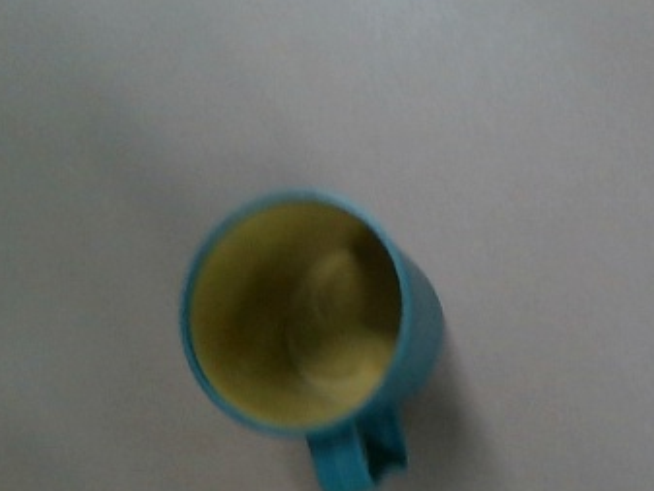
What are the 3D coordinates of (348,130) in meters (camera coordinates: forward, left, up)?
(0.367, -0.011, 0.055)

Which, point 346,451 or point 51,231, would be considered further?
point 51,231

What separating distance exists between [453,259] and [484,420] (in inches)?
2.91

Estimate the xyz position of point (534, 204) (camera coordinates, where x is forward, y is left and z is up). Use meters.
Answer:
(0.334, -0.095, 0.019)

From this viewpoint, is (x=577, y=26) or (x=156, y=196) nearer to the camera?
(x=577, y=26)

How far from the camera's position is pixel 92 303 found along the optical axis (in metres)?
0.391

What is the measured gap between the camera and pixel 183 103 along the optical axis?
1.295 ft

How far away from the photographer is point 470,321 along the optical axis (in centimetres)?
33.4

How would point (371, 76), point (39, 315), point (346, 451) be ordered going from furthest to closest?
point (39, 315) > point (371, 76) > point (346, 451)

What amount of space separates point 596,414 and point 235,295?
0.160 metres

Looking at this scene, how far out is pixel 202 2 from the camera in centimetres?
40.2

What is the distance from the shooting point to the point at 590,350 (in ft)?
1.036

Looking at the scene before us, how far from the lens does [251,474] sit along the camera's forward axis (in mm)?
353

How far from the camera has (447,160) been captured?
1.147 ft

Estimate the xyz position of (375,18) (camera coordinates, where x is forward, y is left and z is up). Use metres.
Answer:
(0.372, -0.025, 0.111)

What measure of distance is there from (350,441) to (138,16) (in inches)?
10.32

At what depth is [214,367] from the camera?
27.5cm

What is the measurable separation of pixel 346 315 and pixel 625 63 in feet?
0.570

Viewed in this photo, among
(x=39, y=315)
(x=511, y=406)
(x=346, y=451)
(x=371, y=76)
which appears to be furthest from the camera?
(x=39, y=315)

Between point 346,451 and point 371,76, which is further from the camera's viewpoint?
point 371,76

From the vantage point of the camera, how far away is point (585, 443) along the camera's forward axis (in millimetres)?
310

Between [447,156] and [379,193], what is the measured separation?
36mm

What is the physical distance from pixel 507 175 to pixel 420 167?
41 mm
